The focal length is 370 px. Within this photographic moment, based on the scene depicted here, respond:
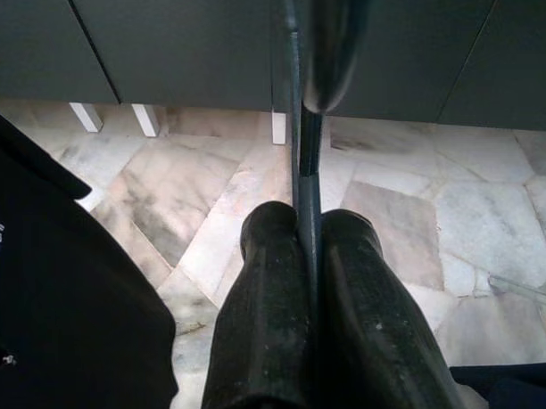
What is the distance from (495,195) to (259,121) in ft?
2.26

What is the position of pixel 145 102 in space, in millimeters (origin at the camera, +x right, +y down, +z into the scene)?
(-300, -241, 867)

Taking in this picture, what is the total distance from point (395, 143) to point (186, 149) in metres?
0.61

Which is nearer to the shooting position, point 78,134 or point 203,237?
point 203,237

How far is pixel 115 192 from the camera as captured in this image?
990mm

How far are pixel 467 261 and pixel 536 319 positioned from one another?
0.584 feet

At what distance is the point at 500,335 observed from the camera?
764 millimetres

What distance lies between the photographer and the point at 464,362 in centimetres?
73.9

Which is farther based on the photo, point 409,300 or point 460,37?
point 460,37

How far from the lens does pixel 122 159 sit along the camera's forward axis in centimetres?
105.2

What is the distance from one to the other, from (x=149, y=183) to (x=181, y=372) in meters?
0.50

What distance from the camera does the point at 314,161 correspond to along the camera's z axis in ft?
0.27

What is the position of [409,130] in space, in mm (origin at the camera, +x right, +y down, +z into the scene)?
(408, -220, 1078)

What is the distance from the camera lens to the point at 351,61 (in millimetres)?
64

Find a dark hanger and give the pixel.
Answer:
(302,163)

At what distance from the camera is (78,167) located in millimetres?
1045

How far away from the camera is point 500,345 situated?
755 mm
